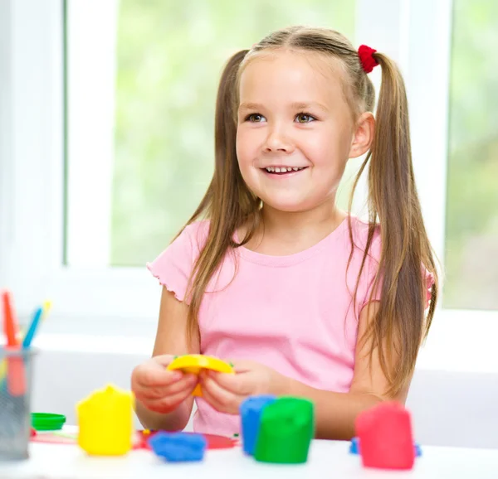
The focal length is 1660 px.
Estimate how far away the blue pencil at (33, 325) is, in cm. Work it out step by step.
Edge pixels: (41, 307), (23, 349)
True span across the view ~ 2.9 cm
Span in the image = sqrt((41 - 23)**2 + (349 - 307)**2) = 46 px
Depth = focal length * true span / span in the image = 1660 * 2.9 / 46 = 104.7 cm
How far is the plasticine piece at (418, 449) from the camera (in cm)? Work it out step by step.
Edge pixels: (349, 445), (422, 452)
True span across the view ~ 4.7 cm
Span in the image = sqrt((422 - 349)**2 + (452 - 445)**2) = 73 px
Depth = focal length * true span / span in the image = 1660 * 4.7 / 73 = 106.9 cm
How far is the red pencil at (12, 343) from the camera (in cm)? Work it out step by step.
Edge pixels: (6, 290), (18, 395)
True span across the view ~ 6.6 cm
Span in the image = sqrt((18 - 6)**2 + (395 - 290)**2) = 106 px
Depth = focal length * true span / span in the image = 1660 * 6.6 / 106 = 103.4 cm
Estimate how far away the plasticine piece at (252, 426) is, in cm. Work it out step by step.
Edge pixels: (270, 395), (247, 455)
True span across the view ~ 4.1 cm
Span in the image = sqrt((270 - 247)**2 + (455 - 395)**2) = 64 px
Depth = focal length * true span / span in the image = 1660 * 4.1 / 64 = 106.3 cm
